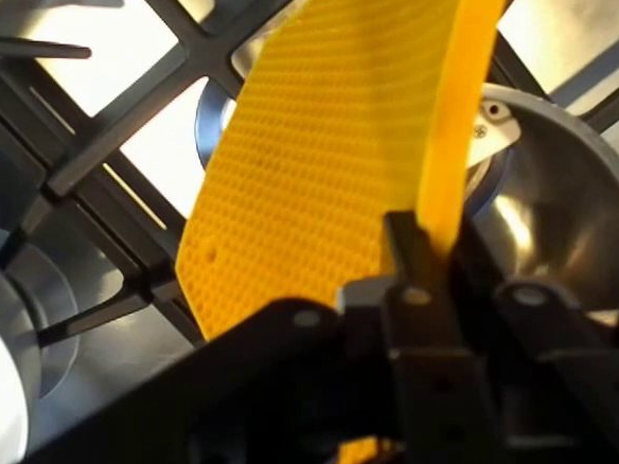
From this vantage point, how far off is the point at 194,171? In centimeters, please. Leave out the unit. 45.5
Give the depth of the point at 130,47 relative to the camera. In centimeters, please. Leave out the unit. 42.7
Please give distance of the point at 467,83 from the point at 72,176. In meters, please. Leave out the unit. 0.272
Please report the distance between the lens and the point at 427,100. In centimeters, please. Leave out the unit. 16.1
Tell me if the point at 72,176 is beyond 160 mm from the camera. yes
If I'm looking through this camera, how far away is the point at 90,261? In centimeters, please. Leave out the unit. 43.3
